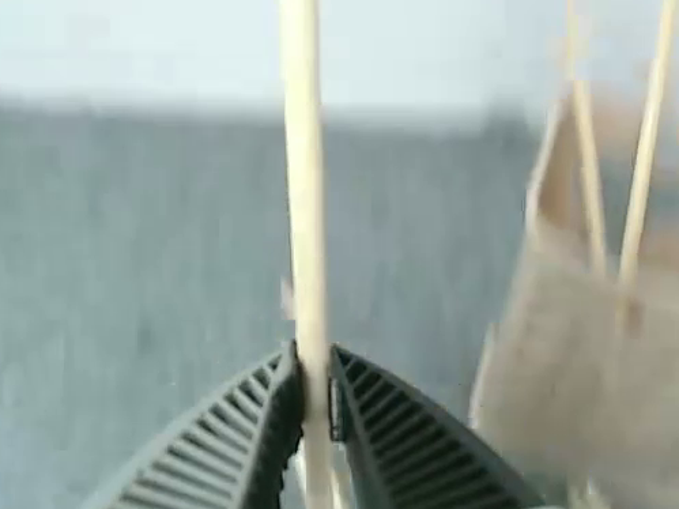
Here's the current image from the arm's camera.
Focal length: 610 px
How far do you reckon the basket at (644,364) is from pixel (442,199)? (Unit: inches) about 7.2 in
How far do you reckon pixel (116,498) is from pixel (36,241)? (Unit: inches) about 13.6 in
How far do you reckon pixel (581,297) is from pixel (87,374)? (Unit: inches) about 10.1 in
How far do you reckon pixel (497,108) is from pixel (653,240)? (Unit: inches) about 5.5 in
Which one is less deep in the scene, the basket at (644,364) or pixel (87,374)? the basket at (644,364)
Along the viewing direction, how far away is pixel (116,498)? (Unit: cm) about 8.4 cm
